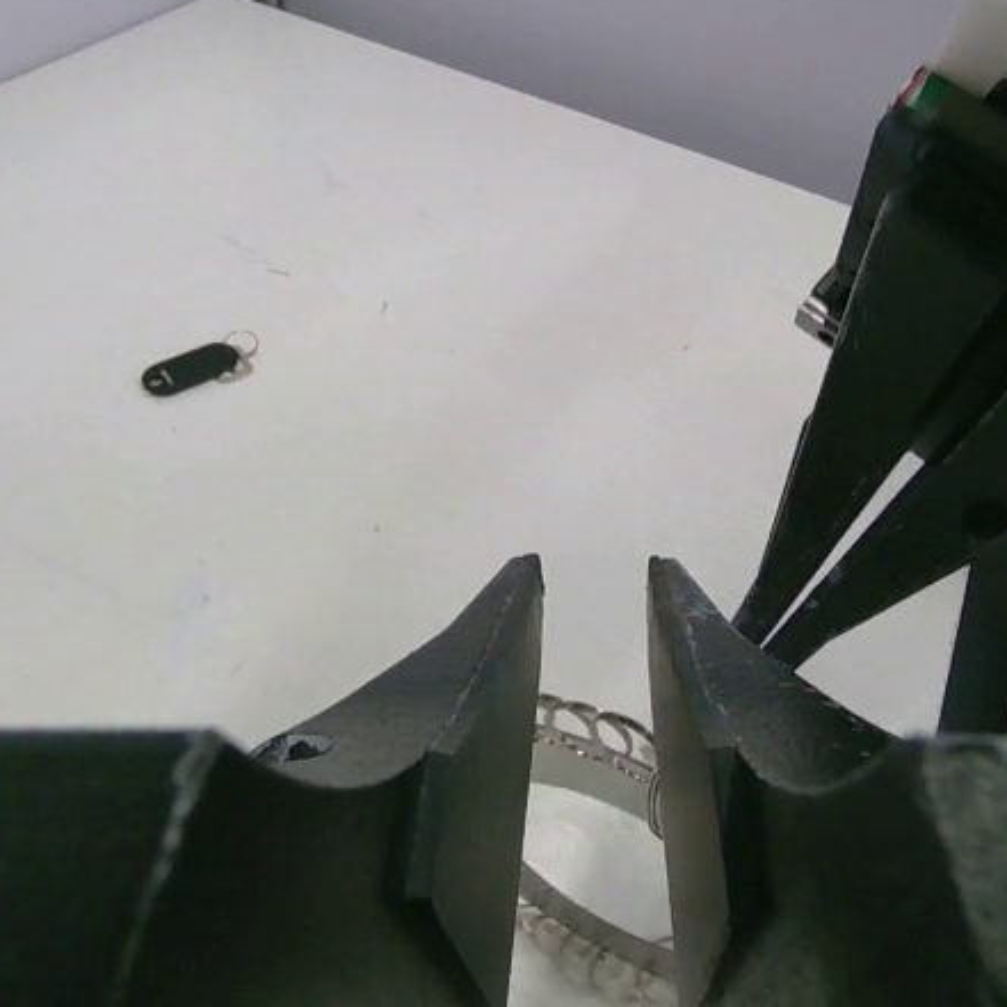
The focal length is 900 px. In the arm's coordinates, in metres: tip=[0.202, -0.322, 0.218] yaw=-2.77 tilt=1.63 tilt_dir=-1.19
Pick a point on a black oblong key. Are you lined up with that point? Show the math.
Black oblong key: pixel (208, 361)
Spot straight below the gripper: (521, 941)
Gap right in the picture ≈ -0.177 m
Gap up in the picture ≈ 0.264 m
Picture right, in the arm's axes = (cos(yaw), sin(yaw)) = (cos(-2.77), sin(-2.77)) = (-0.932, -0.363)
Picture up, in the arm's axes = (-sin(yaw), cos(yaw)) = (0.363, -0.932)
Move = gap right × picture right + gap up × picture up = -0.177 × (-0.932, -0.363) + 0.264 × (0.363, -0.932) = (0.261, -0.182) m
Target = tip + move = (0.202, -0.322) + (0.261, -0.182) = (0.463, -0.504) m
Distance to move = √(0.261² + (-0.182)²) = 0.318 m
Lined up (within 0.02 m)? 0.318 ≥ 0.02, so no
